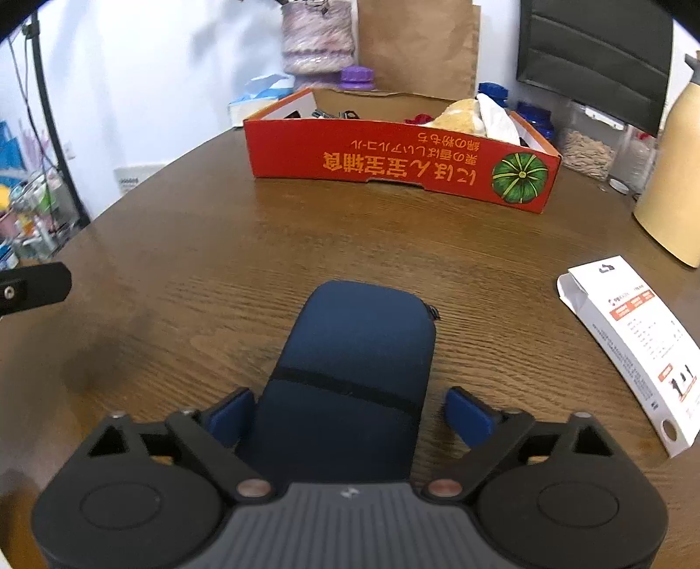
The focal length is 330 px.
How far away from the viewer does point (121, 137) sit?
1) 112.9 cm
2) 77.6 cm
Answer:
2
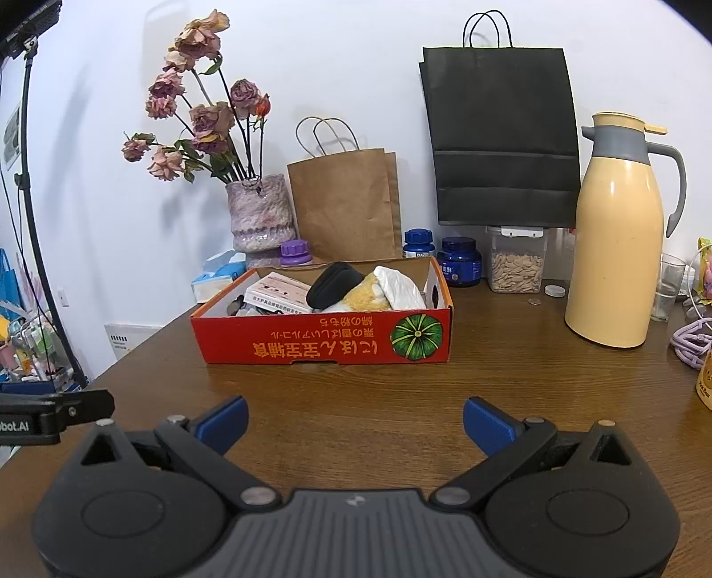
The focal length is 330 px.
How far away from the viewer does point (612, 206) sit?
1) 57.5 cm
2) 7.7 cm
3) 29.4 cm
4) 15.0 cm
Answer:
3
